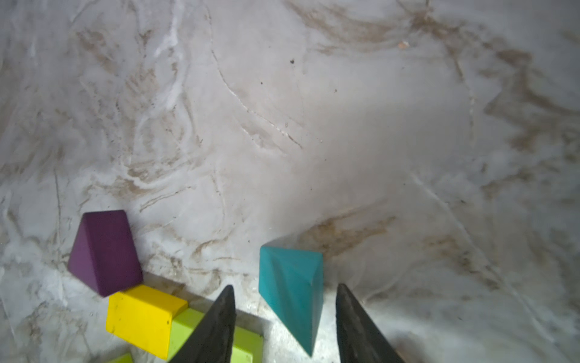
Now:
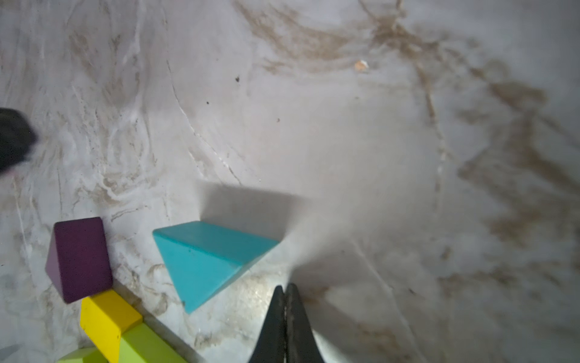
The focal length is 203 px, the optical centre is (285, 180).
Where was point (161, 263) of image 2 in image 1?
[211, 239]
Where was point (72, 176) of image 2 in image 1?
[79, 174]
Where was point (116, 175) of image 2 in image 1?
[147, 163]
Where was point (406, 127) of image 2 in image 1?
[443, 85]
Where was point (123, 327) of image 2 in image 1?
[173, 311]
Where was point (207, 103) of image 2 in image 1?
[261, 83]
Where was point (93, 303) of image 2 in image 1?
[127, 296]
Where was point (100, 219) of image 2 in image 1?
[124, 212]
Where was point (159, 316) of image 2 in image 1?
[209, 295]
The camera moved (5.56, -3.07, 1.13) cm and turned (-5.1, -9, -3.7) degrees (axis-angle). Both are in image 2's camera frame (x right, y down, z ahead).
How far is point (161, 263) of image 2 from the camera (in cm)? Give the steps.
In image 1: (211, 239)
Lens distortion: small
Corrected for the turn = (211, 239) rotated by (5.1, 9, 3.7) degrees = (244, 214)
Parallax in x = 244 - 161 = 83 px
Pixels from centre = 244 - 285 = -41 px
Depth = (focal length * move right - pixels from centre * move ahead) / parallax = (203 * 5.56 - (-41) * 1.13) / 83 = (1128.68 - (-46.33)) / 83 = 1175.01 / 83 = 14.2 cm
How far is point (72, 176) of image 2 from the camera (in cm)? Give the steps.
In image 1: (79, 174)
Lens distortion: small
Corrected for the turn = (79, 174) rotated by (5.1, 9, 3.7) degrees = (135, 147)
Parallax in x = 135 - 72 = 63 px
Pixels from centre = 135 - 285 = -150 px
Depth = (focal length * move right - pixels from centre * move ahead) / parallax = (203 * 5.56 - (-150) * 1.13) / 63 = (1128.68 - (-169.5)) / 63 = 1298.18 / 63 = 20.6 cm
